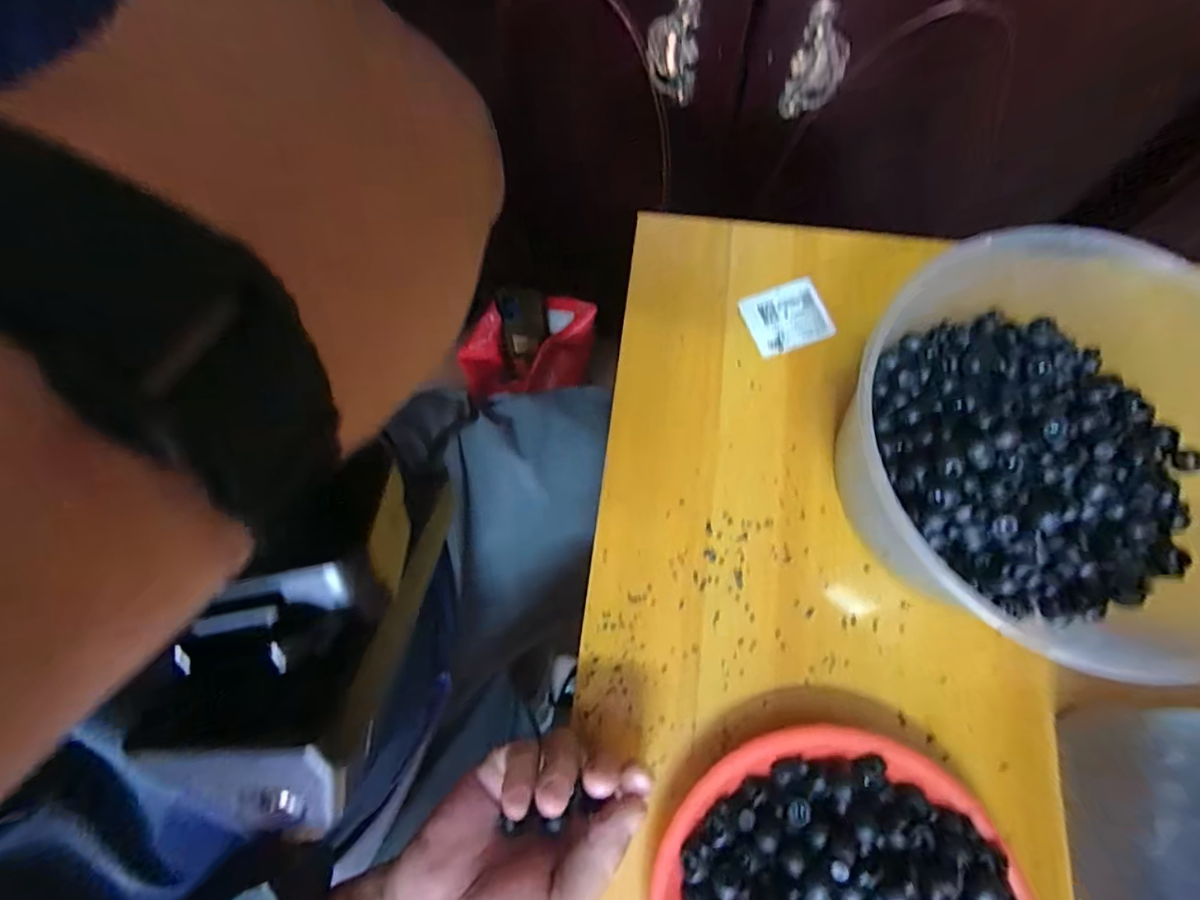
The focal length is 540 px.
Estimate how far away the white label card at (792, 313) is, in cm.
40.4
